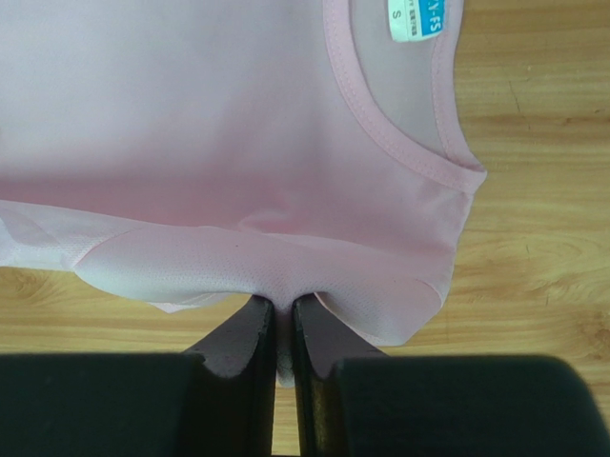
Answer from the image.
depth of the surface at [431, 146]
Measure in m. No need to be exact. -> About 0.23m from the camera.
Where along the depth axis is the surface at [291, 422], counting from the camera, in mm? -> 321mm from the camera.
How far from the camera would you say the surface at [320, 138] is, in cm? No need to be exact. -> Looks like 23cm.
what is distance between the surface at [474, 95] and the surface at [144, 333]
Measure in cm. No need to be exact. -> Around 27cm.
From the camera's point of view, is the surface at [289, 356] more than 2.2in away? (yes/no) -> Yes.
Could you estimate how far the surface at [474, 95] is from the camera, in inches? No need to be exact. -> Looks like 9in.
